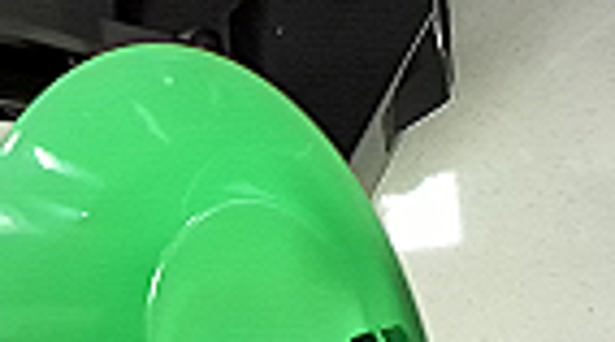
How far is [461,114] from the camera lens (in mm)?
706

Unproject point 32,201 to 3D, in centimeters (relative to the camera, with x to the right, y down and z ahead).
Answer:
(-12.6, 1.4, 18.3)

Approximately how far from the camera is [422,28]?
40.8 cm

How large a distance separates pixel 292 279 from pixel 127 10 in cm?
53.2

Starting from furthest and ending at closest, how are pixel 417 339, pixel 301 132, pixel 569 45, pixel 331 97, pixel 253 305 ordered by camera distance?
pixel 569 45 → pixel 331 97 → pixel 253 305 → pixel 301 132 → pixel 417 339

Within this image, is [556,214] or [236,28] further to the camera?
[556,214]

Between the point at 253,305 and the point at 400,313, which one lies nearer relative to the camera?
the point at 400,313

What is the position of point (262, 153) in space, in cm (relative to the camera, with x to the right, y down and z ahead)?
(-1.8, -0.7, 16.0)

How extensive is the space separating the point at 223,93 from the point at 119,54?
0.156 feet

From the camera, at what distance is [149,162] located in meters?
0.18

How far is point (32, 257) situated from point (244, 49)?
1.136ft

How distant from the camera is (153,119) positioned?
172mm

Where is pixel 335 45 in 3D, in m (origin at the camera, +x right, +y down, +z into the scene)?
(0.031, -0.139, 0.435)

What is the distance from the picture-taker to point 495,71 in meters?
0.68

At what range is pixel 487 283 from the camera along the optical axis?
27.14 inches

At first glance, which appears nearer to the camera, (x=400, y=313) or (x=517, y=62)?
(x=400, y=313)

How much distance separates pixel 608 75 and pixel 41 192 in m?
0.77

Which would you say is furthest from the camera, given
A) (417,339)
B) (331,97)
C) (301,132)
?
(331,97)

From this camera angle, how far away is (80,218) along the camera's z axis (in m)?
0.19

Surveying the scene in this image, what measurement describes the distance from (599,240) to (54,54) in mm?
782

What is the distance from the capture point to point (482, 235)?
0.70 metres

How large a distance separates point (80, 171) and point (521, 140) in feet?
2.25

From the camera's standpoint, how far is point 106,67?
0.16 m
